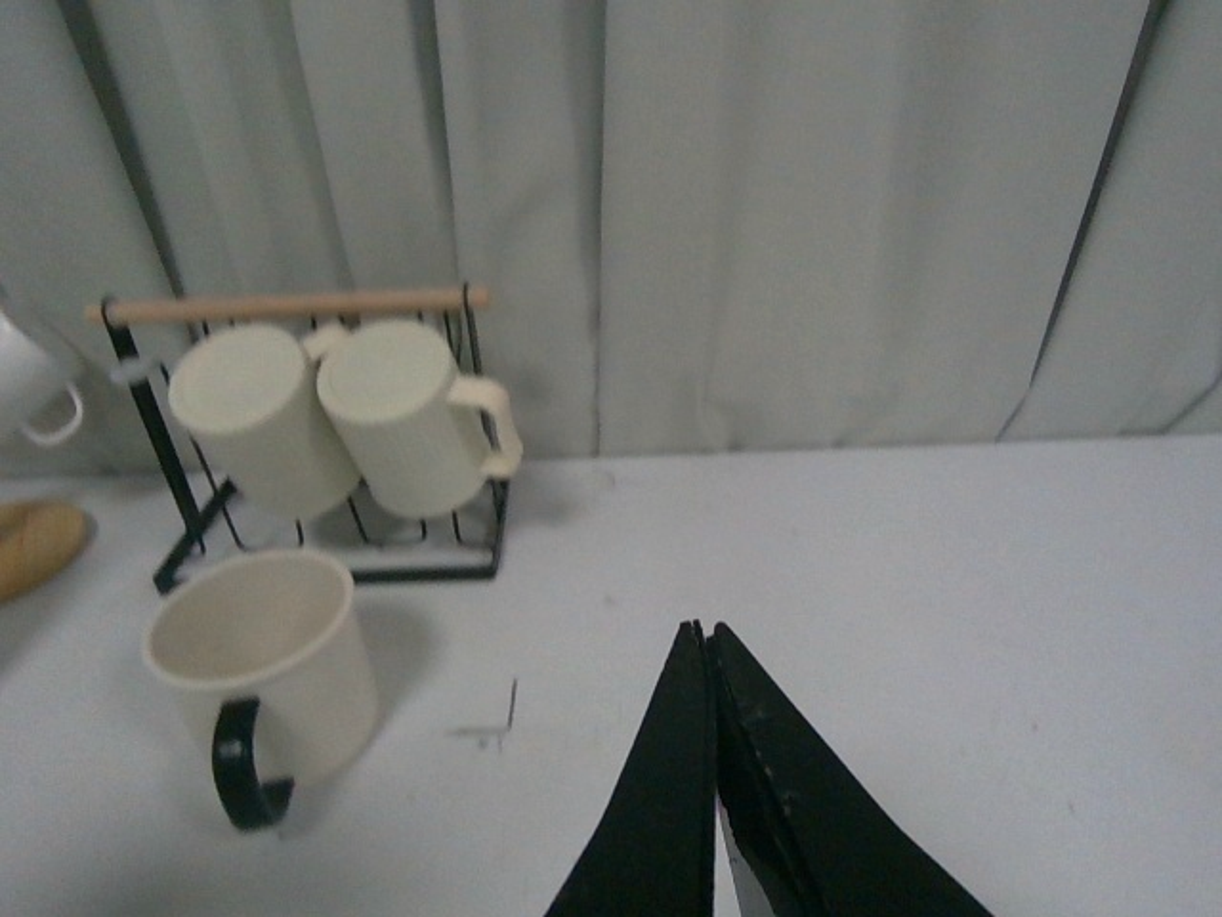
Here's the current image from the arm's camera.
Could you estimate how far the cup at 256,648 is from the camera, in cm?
around 40.4 cm
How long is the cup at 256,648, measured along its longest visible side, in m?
around 0.119 m
